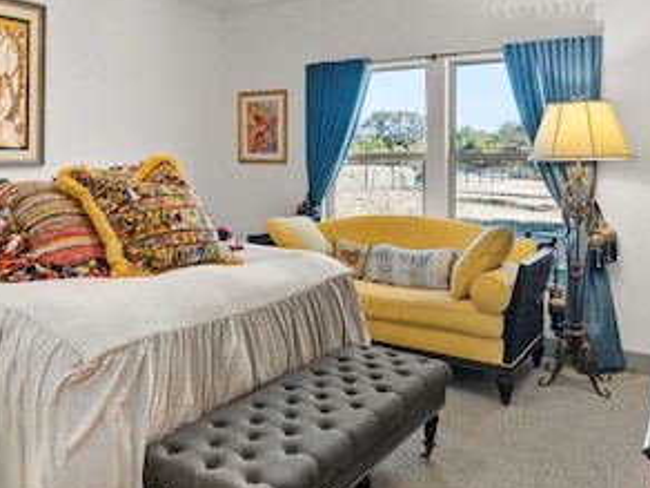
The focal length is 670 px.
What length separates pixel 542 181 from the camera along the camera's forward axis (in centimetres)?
479

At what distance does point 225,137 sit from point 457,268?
8.54ft

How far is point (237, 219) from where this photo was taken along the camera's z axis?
5.85 metres

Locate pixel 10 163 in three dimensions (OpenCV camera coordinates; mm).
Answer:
(-1970, -491, 3915)

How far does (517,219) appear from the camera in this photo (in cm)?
495

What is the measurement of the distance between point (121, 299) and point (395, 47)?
3.52 meters

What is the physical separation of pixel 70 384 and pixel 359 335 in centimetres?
163

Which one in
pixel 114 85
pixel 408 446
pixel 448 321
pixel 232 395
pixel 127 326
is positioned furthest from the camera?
pixel 114 85

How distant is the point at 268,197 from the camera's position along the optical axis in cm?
568

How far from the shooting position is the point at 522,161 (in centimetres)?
486

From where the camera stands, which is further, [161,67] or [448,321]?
[161,67]

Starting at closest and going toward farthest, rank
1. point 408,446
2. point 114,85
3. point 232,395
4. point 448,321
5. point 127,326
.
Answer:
point 127,326
point 232,395
point 408,446
point 448,321
point 114,85

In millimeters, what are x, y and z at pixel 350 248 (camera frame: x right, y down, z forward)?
(143, 12, 4597)

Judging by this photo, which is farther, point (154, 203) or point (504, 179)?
point (504, 179)

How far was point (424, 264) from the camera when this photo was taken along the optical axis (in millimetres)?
4319

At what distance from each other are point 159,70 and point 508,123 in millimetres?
2595

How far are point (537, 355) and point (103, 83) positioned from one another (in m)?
3.36

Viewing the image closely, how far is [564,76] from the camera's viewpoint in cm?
449

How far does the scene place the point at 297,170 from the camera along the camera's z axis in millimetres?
5528

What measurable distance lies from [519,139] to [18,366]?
381 cm

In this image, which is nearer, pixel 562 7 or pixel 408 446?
pixel 408 446

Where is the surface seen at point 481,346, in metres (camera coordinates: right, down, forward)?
(0.79, 0.52, 3.90)

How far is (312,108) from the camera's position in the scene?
17.5ft
